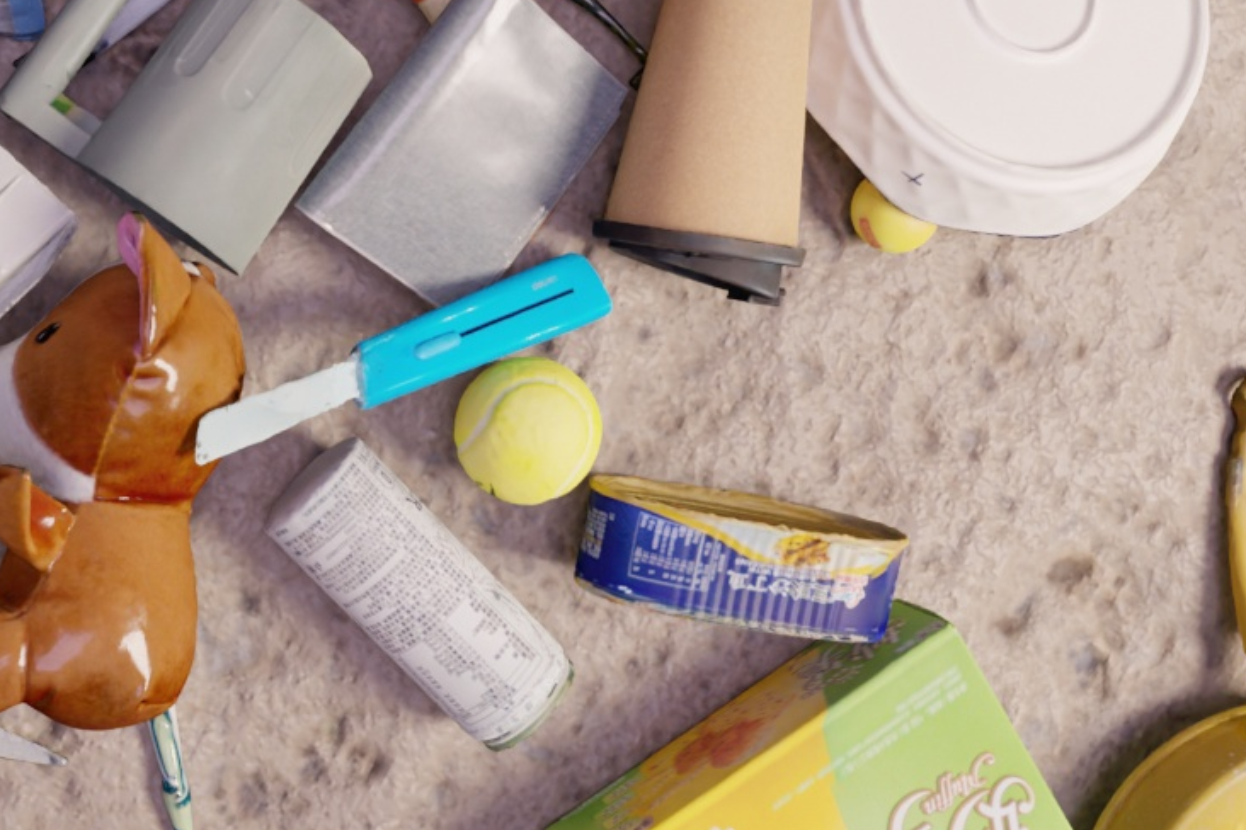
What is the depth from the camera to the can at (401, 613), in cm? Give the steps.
Opposite edges: (298, 474), (541, 721)
Actual size across the view: about 15.3 cm
Size in the image = sqrt((541 - 298)^2 + (721 - 474)^2) = 346 px
Focal length: about 1560 px
Distance from the camera = focal length * actual size / size in the image = 1560 * 15.3 / 346 = 69.0 cm
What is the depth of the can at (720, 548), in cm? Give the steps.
Opposite edges: (581, 531), (896, 590)
Actual size across the view: about 14.5 cm
Size in the image = sqrt((896 - 581)^2 + (590 - 531)^2) = 320 px
Distance from the camera = focal length * actual size / size in the image = 1560 * 14.5 / 320 = 70.7 cm
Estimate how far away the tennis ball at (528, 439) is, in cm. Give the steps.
Opposite edges: (528, 356), (528, 505)
Actual size across the view: about 6.6 cm
Size in the image = 505 - 356 = 149 px
Distance from the camera = focal length * actual size / size in the image = 1560 * 6.6 / 149 = 69.1 cm
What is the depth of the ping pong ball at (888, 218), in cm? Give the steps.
Opposite edges: (852, 192), (927, 242)
Actual size across the view: about 4.2 cm
Size in the image = sqrt((927 - 852)^2 + (242 - 192)^2) = 90 px
Distance from the camera = focal length * actual size / size in the image = 1560 * 4.2 / 90 = 72.8 cm
